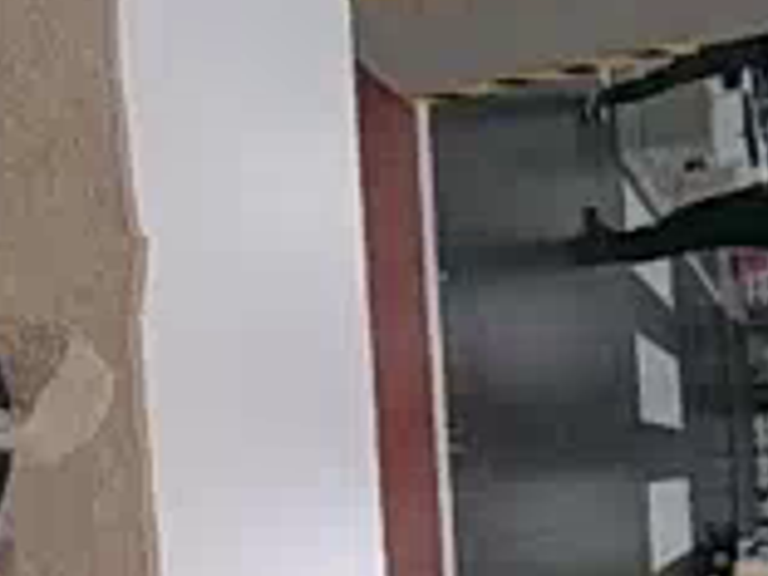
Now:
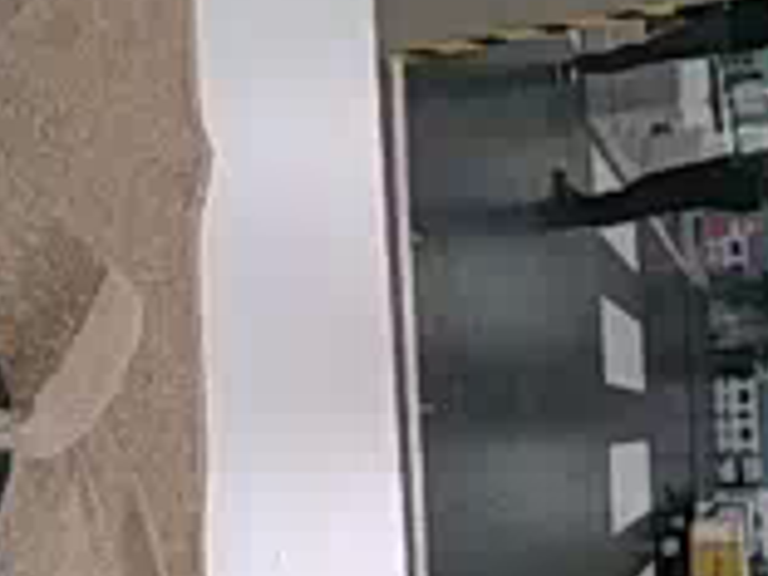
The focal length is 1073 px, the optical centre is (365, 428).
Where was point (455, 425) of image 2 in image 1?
[485, 465]
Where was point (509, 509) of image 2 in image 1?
[543, 549]
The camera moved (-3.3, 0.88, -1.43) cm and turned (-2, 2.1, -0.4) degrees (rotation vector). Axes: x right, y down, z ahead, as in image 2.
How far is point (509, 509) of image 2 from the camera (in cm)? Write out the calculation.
Match in image 1: (543, 549)
Lens distortion: small
Corrected for the turn = (543, 549) rotated by (2, -2.1, 0.4) degrees = (502, 512)
Shift in x = 502 - 509 = -7 px, too small to triangulate
Depth by eye: about 422.2 cm
